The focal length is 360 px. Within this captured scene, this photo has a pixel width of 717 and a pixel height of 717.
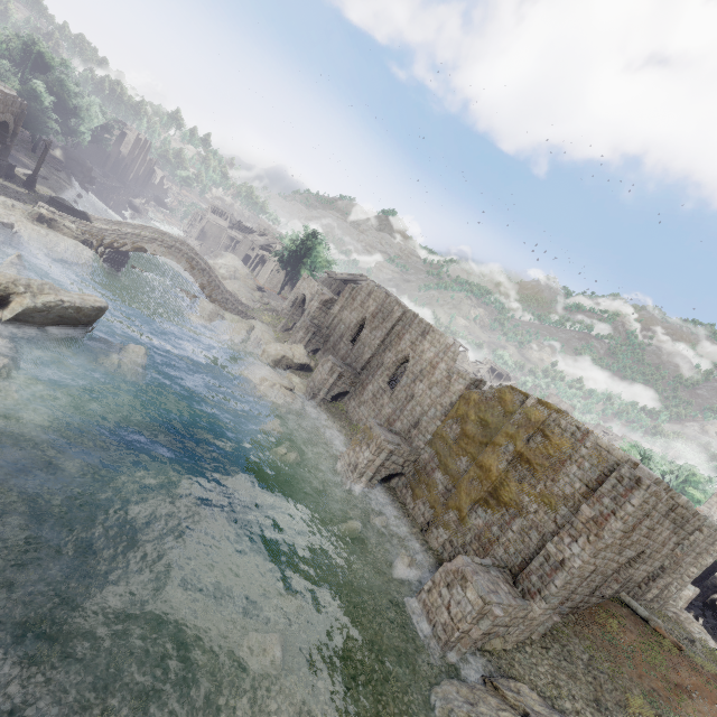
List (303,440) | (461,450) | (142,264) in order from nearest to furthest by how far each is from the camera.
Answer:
(461,450) < (303,440) < (142,264)

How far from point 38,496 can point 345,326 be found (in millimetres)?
27156

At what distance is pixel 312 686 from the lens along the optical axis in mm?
10375

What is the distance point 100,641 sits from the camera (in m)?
8.79

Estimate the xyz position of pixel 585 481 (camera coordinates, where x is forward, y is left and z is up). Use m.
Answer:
(15.16, -9.60, -5.19)

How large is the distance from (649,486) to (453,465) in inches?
343

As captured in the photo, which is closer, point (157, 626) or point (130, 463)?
point (157, 626)

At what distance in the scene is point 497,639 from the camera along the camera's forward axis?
14.6 metres

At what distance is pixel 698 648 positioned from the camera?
747 inches

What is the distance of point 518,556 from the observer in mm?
15812

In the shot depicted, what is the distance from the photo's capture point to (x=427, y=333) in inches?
1040

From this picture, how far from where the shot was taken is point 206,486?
625 inches

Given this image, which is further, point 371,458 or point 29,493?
point 371,458

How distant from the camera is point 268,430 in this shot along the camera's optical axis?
890 inches

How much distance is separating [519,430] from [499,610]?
7886mm

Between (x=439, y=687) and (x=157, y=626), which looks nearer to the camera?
(x=157, y=626)

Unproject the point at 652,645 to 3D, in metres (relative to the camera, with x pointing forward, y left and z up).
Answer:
(15.99, -13.12, -12.82)

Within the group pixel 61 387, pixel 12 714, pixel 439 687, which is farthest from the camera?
pixel 61 387

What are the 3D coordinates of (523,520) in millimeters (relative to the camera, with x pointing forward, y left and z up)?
(16250, -7490, -7338)

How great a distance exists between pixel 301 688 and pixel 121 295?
30.0m

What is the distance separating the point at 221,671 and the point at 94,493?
730 cm

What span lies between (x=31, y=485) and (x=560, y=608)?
2069cm

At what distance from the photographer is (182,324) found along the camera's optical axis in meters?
31.5
